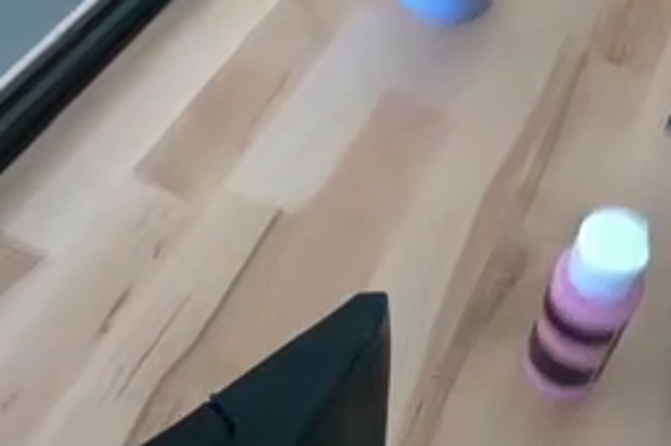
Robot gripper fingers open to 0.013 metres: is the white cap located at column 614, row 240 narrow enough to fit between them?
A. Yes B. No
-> B
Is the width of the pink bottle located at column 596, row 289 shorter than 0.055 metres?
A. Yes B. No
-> A
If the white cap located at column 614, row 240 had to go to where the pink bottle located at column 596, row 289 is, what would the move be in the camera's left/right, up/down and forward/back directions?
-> 0.006 metres left, 0.017 metres down, 0.003 metres forward
